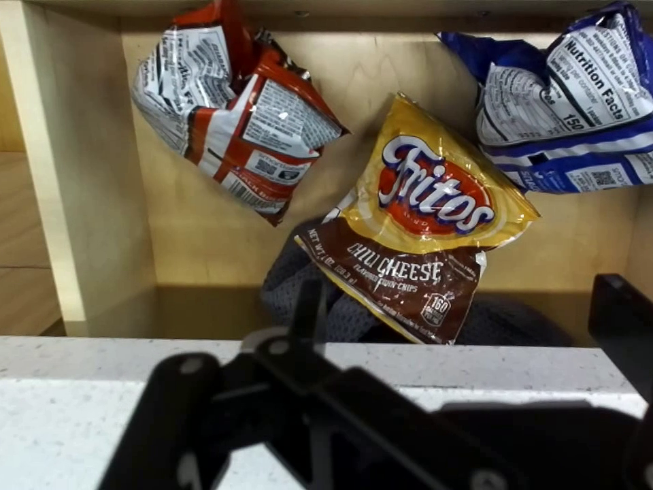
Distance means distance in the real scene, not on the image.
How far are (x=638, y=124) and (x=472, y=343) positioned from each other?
0.174m

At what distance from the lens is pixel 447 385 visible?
8.34 inches

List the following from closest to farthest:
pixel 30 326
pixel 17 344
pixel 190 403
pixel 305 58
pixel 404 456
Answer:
1. pixel 404 456
2. pixel 190 403
3. pixel 17 344
4. pixel 305 58
5. pixel 30 326

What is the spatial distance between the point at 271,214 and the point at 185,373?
0.241m

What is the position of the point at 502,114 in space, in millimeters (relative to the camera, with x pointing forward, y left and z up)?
(243, -88, 65)

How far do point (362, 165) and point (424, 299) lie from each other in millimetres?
101

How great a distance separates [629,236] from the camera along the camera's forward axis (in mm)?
330

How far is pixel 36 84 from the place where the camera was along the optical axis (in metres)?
0.252

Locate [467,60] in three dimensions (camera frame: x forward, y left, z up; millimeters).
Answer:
(264, -77, 100)

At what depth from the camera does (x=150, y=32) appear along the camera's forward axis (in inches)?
12.71

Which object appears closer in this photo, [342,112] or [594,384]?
[594,384]

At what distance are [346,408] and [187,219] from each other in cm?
30.0

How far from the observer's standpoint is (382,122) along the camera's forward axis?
324 mm

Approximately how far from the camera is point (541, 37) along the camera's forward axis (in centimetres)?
28.8

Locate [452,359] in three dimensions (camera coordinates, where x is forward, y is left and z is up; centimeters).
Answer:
(23.0, -5.9, -5.4)

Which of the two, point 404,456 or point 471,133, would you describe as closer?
point 404,456

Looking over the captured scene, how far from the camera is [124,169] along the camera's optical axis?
1.092 ft

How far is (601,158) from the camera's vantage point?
24.2cm

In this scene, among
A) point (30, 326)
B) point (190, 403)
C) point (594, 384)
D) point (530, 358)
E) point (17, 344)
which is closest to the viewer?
point (190, 403)

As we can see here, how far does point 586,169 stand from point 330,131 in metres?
0.137

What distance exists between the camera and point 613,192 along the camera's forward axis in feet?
1.055

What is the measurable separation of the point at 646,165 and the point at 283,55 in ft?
0.619

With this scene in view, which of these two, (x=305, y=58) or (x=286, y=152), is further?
(x=305, y=58)
